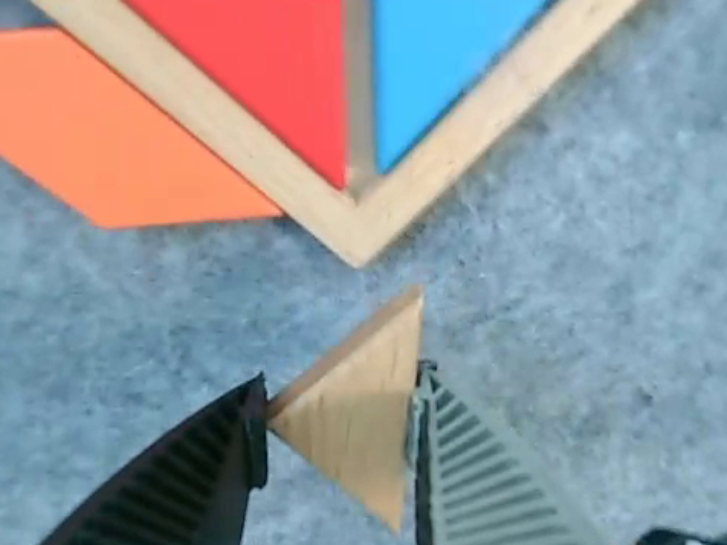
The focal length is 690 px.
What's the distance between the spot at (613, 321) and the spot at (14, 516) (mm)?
approx. 147 mm
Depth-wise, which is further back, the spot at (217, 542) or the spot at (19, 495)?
the spot at (19, 495)
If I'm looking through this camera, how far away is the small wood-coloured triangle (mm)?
approx. 123 mm
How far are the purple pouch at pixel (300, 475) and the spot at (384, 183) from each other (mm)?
not in this picture
